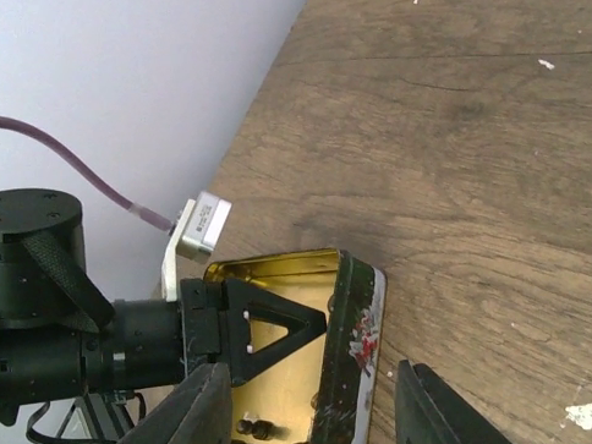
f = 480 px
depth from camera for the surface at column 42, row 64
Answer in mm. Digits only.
558
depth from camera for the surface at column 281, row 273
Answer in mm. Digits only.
424
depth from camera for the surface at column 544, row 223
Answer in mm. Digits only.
294
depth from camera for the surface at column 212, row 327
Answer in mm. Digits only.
283
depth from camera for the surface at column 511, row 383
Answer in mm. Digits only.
273
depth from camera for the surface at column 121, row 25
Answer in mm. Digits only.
594
